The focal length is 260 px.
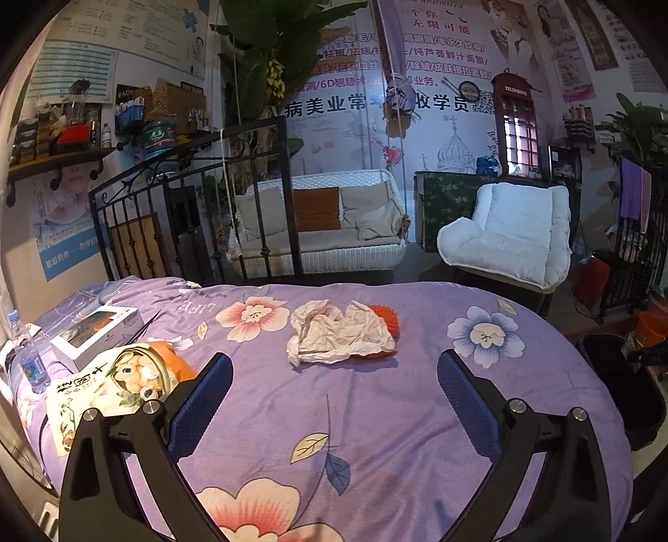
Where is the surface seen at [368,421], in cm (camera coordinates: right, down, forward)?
(4.1, 16.7, 26.9)

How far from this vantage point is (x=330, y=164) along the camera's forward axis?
8.013 ft

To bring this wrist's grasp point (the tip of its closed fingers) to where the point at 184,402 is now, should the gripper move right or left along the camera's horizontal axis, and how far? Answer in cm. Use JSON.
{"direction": "left", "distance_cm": 5.2}

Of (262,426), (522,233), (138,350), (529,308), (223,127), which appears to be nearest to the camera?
(262,426)

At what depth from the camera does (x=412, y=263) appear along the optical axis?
2070mm

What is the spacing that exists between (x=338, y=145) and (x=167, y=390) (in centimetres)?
259.1

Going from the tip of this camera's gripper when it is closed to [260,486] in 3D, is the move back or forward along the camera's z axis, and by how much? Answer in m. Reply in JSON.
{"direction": "forward", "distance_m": 0.058}

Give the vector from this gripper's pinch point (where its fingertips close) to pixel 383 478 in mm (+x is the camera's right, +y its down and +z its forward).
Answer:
(48, 161, 63)

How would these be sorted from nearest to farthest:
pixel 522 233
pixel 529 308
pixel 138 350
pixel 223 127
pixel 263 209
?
pixel 138 350
pixel 529 308
pixel 522 233
pixel 263 209
pixel 223 127

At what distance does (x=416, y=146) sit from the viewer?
7.424ft

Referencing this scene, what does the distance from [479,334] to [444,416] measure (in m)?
0.179

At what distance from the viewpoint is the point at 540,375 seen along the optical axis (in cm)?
26.7

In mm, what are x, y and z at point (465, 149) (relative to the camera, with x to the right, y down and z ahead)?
(1387, -1387, 2189)

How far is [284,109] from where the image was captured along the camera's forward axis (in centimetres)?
223.3

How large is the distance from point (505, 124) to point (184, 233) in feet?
10.495

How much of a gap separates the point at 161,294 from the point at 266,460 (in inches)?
24.32

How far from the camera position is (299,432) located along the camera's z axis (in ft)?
0.858

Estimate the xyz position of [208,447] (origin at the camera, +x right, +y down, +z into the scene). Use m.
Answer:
(-0.149, 0.198, 0.228)

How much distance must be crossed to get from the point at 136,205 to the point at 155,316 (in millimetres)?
802

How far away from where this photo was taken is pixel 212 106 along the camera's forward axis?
6.551ft

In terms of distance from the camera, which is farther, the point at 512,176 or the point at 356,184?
the point at 512,176

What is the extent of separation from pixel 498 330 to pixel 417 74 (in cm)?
277.0

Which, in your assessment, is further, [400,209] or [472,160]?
[472,160]

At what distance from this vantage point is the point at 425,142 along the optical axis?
2233 mm

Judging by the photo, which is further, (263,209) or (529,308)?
(263,209)

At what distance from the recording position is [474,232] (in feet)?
4.493

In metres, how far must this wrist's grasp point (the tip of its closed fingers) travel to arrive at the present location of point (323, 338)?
0.255
